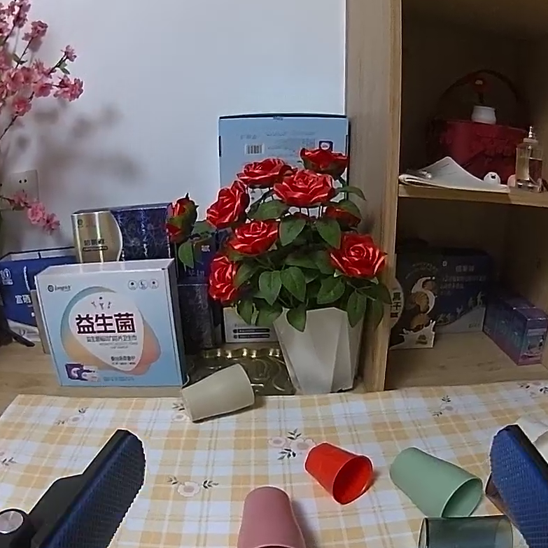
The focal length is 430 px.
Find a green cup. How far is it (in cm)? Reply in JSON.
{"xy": [435, 481], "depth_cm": 45.4}
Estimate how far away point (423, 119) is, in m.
0.894
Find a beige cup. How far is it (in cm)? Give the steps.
Pixel: (218, 392)
Endpoints: (185, 410), (250, 382)
Span in pixels = sqrt((250 - 185)^2 + (410 - 382)^2) = 71 px
True span ≈ 11.2 cm
Depth = focal length * true span / span in pixels = 430 * 11.2 / 71 = 67.8 cm
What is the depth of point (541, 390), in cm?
74.3
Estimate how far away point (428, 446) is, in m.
0.606
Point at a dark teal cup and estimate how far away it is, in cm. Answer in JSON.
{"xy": [465, 547], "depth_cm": 36.1}
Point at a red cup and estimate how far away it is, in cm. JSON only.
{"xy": [341, 470], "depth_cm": 52.4}
